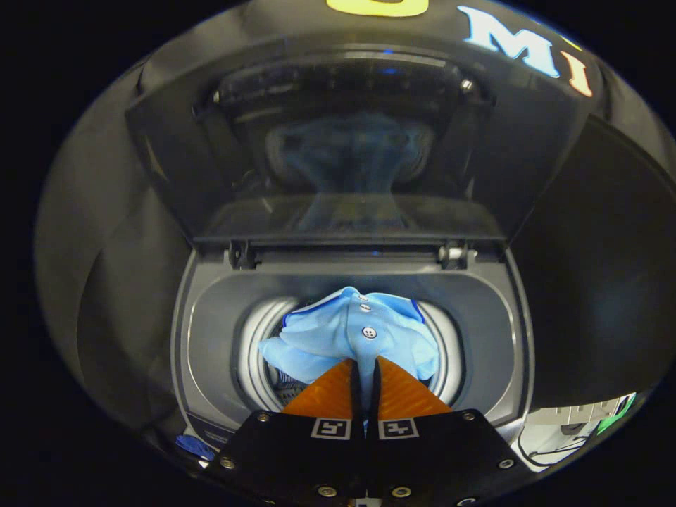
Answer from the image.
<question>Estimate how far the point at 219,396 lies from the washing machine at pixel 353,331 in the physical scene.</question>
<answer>182 millimetres</answer>
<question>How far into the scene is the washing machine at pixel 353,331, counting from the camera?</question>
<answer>152 millimetres</answer>
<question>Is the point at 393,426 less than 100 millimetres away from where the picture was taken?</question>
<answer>Yes</answer>
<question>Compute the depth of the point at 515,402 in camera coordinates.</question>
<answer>140 millimetres</answer>
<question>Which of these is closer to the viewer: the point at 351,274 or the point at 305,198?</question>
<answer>The point at 305,198</answer>
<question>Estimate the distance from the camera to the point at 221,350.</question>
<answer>224 millimetres</answer>
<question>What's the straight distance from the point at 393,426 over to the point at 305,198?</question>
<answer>195 millimetres</answer>
